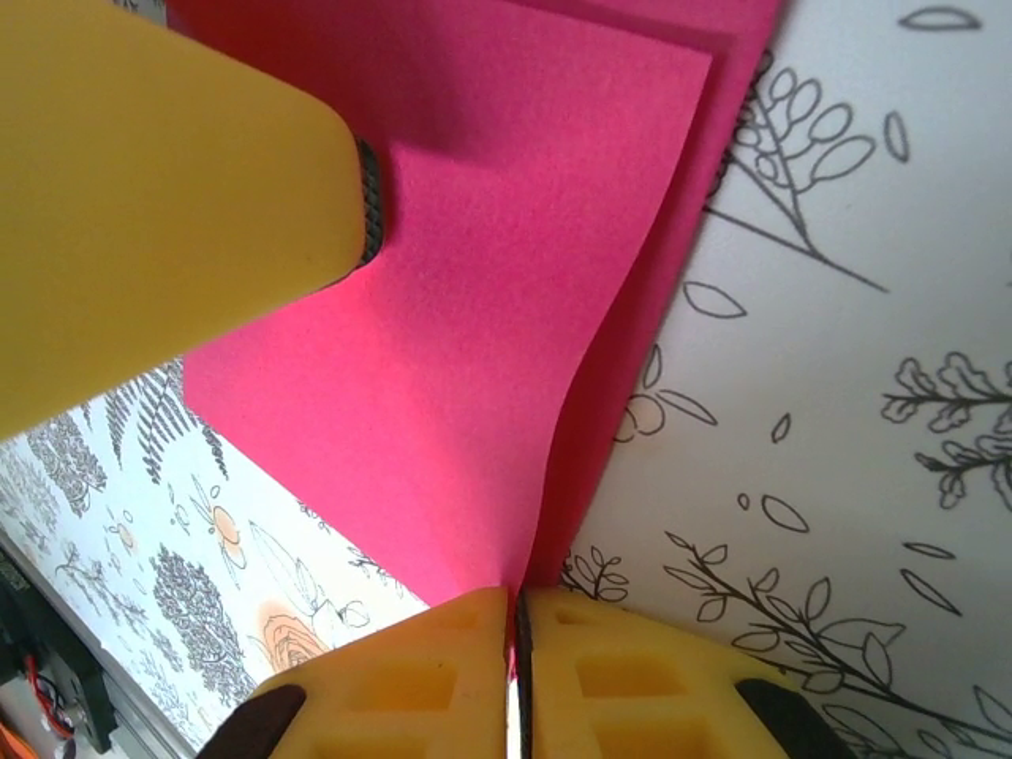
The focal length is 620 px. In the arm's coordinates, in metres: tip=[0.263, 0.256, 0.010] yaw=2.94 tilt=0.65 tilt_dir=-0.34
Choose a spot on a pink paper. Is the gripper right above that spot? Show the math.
Pink paper: at (399, 396)
Going straight down, the gripper lands at: (523, 609)
Gap right in the picture ≈ -0.021 m
Gap up in the picture ≈ 0.031 m
Picture right, in the arm's axes = (cos(yaw), sin(yaw)) = (cos(2.94), sin(2.94)) = (-0.980, 0.200)
Picture up, in the arm's axes = (-sin(yaw), cos(yaw)) = (-0.200, -0.980)
Move = gap right * picture right + gap up * picture up = -0.021 * (-0.980, 0.200) + 0.031 * (-0.200, -0.980) = (0.014, -0.035) m
Target = tip + move = (0.263, 0.256) + (0.014, -0.035) = (0.277, 0.221) m
Length of the move = sqrt(0.014^2 + (-0.035)^2) = 0.038 m
Lined up (within 0.02 m)? 0.038 >= 0.02, so no
